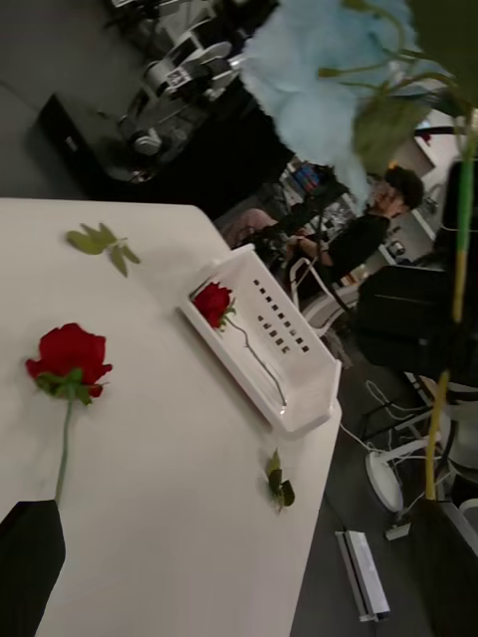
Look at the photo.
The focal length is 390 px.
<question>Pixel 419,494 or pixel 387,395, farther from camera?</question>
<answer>pixel 387,395</answer>
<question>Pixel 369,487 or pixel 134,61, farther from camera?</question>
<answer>pixel 134,61</answer>
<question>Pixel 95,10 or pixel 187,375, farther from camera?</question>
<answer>pixel 95,10</answer>
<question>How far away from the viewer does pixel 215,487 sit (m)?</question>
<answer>0.57 m</answer>
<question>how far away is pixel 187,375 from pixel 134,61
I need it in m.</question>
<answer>4.69 m</answer>
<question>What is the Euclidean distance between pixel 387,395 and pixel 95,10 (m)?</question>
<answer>5.24 m</answer>
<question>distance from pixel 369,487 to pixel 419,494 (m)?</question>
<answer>0.88 m</answer>
